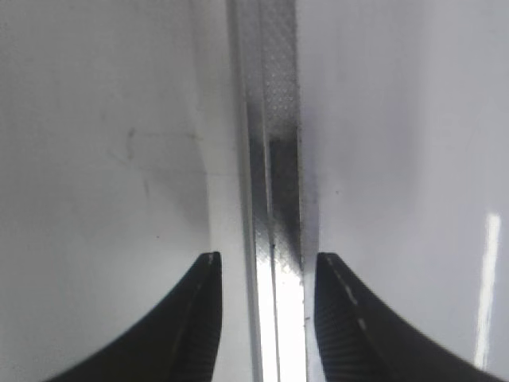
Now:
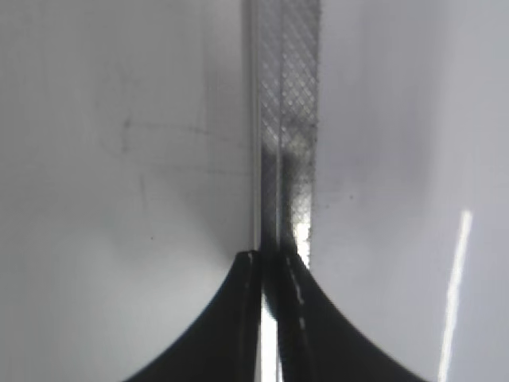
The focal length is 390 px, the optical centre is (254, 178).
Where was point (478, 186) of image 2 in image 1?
[459, 177]
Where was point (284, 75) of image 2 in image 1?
[267, 83]
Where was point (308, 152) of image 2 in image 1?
[293, 151]
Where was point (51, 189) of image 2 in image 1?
[65, 195]
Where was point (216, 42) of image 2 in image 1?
[205, 57]
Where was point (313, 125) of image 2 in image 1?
[297, 127]
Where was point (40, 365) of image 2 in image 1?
[61, 359]
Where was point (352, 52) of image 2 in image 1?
[328, 59]
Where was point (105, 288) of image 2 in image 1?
[116, 285]
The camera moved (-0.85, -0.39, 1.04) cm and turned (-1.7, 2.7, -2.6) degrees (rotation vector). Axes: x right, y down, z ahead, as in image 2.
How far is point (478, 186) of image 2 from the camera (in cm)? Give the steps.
Match in image 1: (459, 177)
Lens distortion: small
Corrected for the turn = (459, 177) rotated by (1.7, -2.7, 2.6) degrees = (436, 174)
Parallax in x = 436 - 478 = -42 px
Pixels from centre = 436 - 254 = 182 px
Depth = (focal length * move right - pixels from centre * move ahead) / parallax = (390 * (-0.85) - 182 * 1.04) / (-42) = (-331.5 - 189.28) / (-42) = -520.78 / (-42) = 12.4 cm
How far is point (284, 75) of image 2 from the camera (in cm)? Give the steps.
Match in image 1: (267, 83)
Lens distortion: small
Corrected for the turn = (267, 83) rotated by (1.7, -2.7, 2.6) degrees = (253, 71)
Parallax in x = 253 - 284 = -31 px
Pixels from centre = 253 - 254 = -1 px
Depth = (focal length * move right - pixels from centre * move ahead) / parallax = (390 * (-0.85) - (-1) * 1.04) / (-31) = (-331.5 - (-1.04)) / (-31) = -330.46 / (-31) = 10.7 cm
